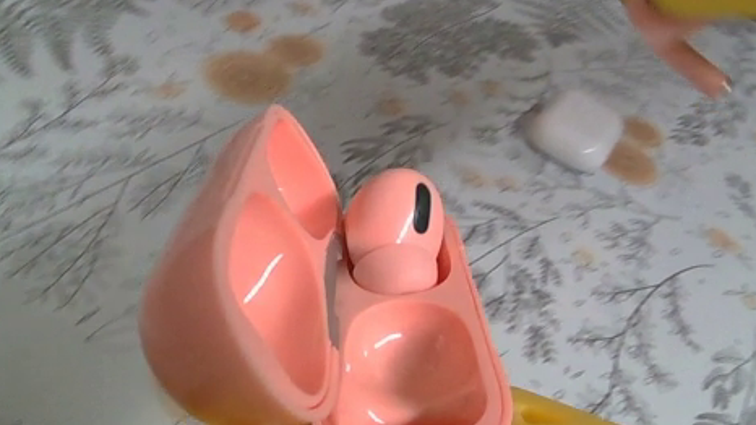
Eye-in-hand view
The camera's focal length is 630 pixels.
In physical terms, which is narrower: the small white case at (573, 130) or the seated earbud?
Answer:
The seated earbud.
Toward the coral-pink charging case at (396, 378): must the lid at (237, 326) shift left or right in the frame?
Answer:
Right.
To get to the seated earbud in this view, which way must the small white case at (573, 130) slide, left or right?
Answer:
Left.
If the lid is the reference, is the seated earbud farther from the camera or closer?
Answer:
Farther.
